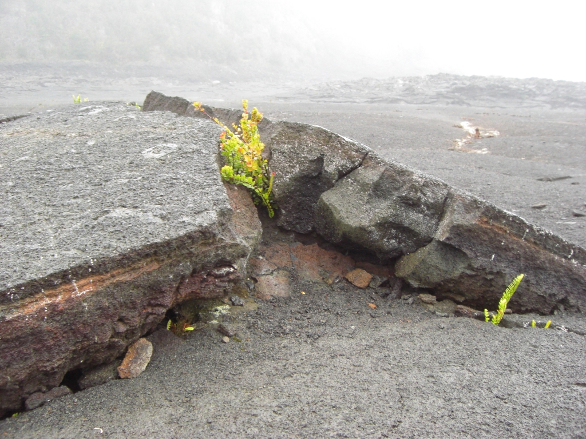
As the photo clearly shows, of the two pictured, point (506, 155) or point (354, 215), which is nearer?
point (354, 215)

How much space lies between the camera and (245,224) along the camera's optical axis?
2455mm

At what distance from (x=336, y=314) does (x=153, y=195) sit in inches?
50.6

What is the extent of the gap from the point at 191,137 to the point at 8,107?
957 centimetres

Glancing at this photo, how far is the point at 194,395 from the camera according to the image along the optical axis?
1.81 meters

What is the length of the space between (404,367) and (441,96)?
1858cm

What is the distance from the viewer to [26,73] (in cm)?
1476

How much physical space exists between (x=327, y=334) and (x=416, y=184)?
1.16m

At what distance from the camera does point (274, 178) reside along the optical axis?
285 centimetres

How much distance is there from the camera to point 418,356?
6.95ft

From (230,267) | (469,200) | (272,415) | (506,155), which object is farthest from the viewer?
(506,155)

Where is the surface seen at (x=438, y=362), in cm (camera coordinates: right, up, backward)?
(75, -73, -208)

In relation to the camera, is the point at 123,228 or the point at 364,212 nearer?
the point at 123,228

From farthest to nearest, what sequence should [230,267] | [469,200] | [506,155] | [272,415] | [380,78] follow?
[380,78], [506,155], [469,200], [230,267], [272,415]

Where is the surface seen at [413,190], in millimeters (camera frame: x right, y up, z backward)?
(802, 192, -2703)

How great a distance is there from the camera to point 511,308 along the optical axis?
2.70 meters

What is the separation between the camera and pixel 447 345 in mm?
2223

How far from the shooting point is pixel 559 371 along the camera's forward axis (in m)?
2.08

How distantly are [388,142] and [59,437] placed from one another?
8.06m

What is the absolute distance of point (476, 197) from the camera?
8.92 ft

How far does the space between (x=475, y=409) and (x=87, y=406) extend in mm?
1688

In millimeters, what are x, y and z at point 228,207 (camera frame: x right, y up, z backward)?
(-341, 65, -2133)

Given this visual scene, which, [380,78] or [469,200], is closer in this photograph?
[469,200]
